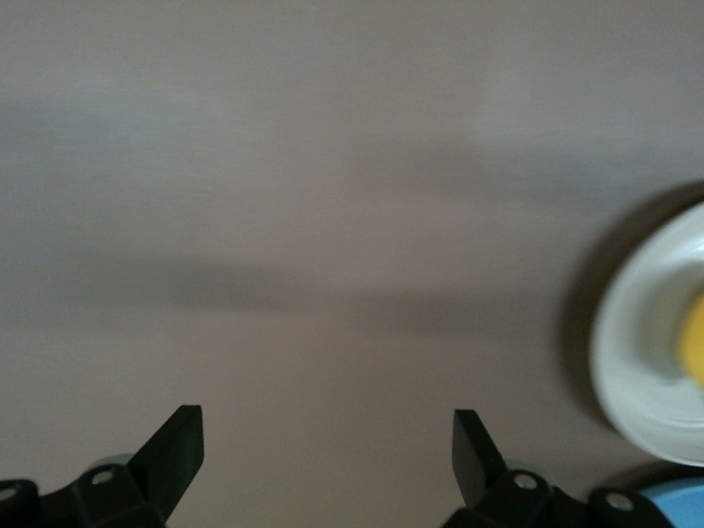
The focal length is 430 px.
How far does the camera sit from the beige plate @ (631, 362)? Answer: 28.6cm
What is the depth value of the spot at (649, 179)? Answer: 26.7cm
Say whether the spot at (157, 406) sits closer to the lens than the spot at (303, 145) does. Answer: No
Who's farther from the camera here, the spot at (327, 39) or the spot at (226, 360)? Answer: The spot at (226, 360)
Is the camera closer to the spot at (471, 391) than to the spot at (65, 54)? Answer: No
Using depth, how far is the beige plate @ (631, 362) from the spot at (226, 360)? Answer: 27.8cm
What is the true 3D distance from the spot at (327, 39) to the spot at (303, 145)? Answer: 6.2cm
